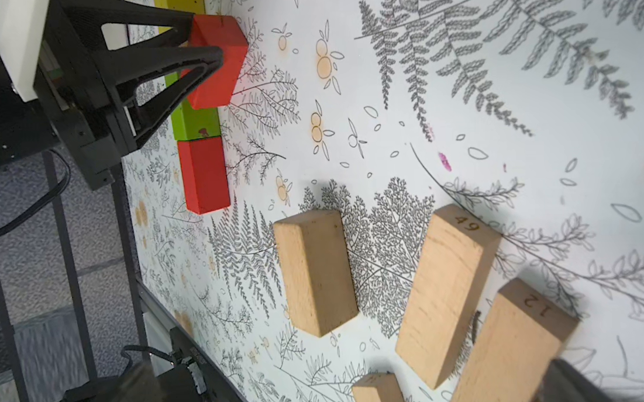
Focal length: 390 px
Which is nearest the camera out of point (582, 253) and point (442, 236)?
point (582, 253)
Depth of point (593, 117) from the viewer? (Unit: centimeters) Digits only.
11.6
Estimate depth: point (151, 214). (Unit: centimeters) Digits only.
57.2
Say whether point (67, 131) is located less than 8.4 centimeters from the camera that shot this. Reply YES or NO.
NO
How far does point (572, 217) lie from the point of view of this shot? (Unit: centimeters) Digits only.
12.9
If I'm looking through this camera, how far away is point (293, 297)? (Unit: centimeters) Digits only.
23.4
